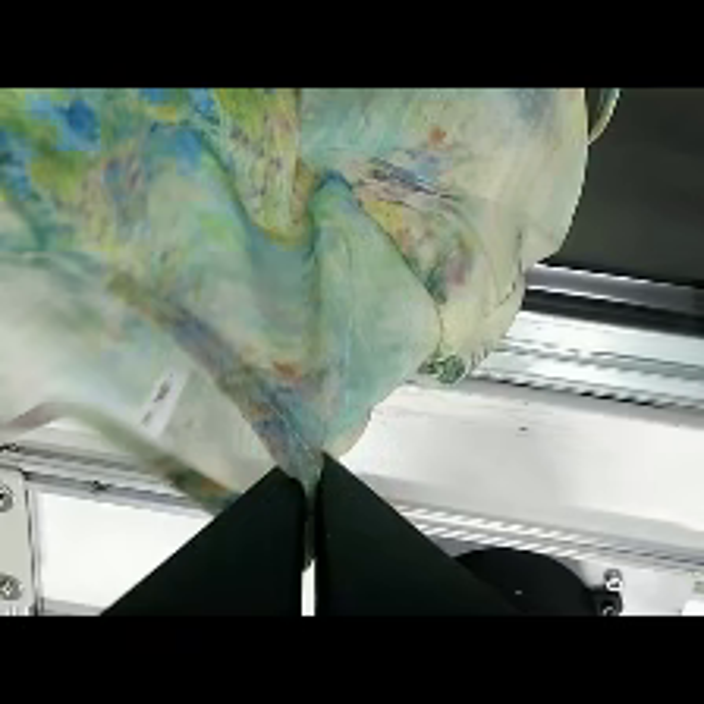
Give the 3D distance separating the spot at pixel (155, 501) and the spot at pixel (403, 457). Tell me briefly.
Roughly 0.149 m.
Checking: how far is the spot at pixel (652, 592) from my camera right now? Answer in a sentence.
It's about 0.413 m away.
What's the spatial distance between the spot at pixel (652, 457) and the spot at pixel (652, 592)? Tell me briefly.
Best guess: 0.091 m.
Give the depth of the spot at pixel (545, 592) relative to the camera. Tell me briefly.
Approximately 0.404 m.
